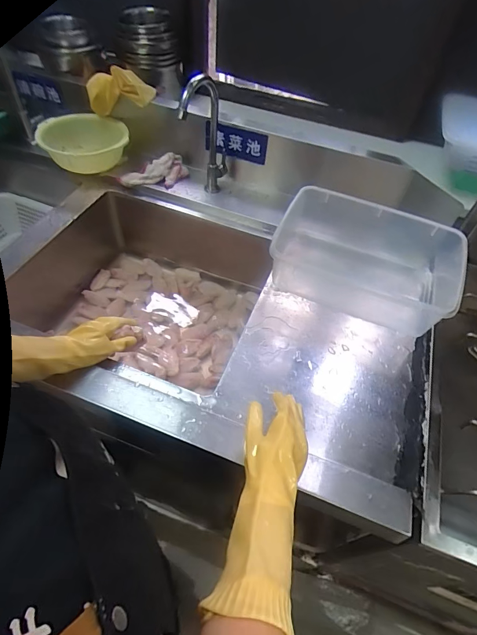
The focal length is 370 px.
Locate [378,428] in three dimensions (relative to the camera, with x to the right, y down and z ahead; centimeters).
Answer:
(24.0, 18.9, 62.9)

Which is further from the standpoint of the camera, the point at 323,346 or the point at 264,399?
the point at 323,346

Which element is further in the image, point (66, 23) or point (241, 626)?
point (66, 23)

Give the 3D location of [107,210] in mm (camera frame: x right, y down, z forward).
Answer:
(-385, -315, 1087)

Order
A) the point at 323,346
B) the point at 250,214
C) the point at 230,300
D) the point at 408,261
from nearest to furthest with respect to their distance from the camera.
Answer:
the point at 323,346
the point at 408,261
the point at 250,214
the point at 230,300

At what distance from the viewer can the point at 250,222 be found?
0.925m

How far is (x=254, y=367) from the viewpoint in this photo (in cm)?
67.9

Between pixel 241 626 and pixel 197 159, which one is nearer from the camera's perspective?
pixel 241 626

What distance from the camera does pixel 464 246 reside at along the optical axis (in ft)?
2.545

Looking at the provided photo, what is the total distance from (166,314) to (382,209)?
1.951 ft

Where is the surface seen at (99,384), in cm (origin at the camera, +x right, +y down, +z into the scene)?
(-23.0, 11.1, 61.1)

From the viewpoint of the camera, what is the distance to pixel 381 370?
70.6cm

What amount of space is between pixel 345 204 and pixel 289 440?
556 millimetres

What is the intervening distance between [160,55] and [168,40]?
0.088 m

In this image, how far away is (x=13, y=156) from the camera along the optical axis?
105.6cm

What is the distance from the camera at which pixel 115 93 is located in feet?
3.470

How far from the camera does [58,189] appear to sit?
1.078 meters

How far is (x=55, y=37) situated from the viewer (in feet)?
3.828

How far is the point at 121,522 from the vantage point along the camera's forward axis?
277mm

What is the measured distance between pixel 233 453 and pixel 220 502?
0.804 m

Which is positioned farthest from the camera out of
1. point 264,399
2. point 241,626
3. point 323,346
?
point 323,346

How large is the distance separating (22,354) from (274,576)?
1.415ft

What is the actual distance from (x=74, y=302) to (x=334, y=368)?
73.2 centimetres
